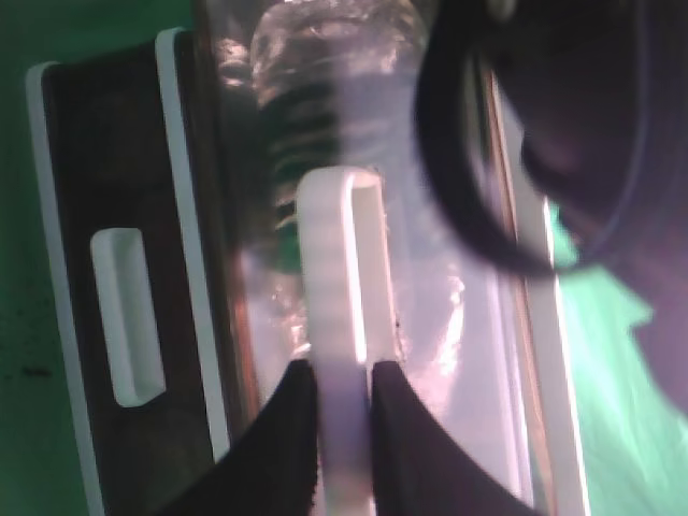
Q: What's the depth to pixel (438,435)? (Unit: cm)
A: 8.4 cm or so.
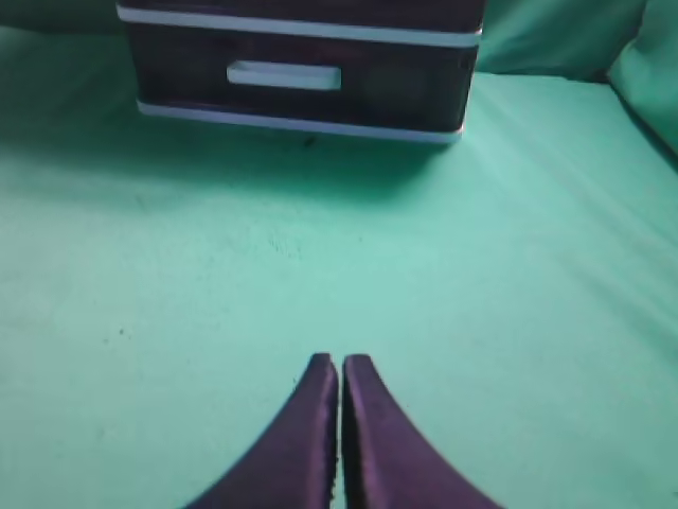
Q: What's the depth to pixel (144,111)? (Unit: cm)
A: 53.1 cm or so.
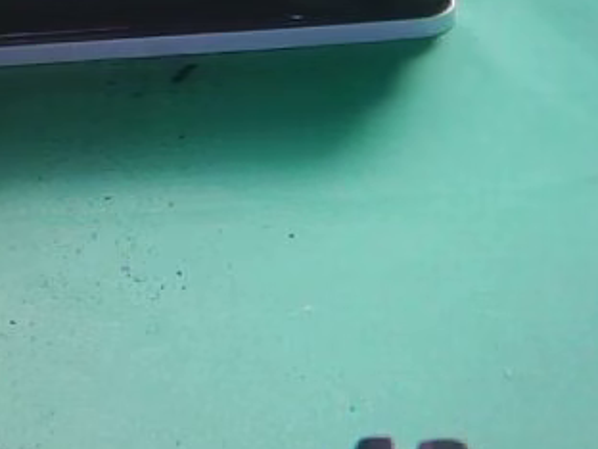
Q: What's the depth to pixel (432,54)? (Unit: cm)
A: 47.4 cm or so.
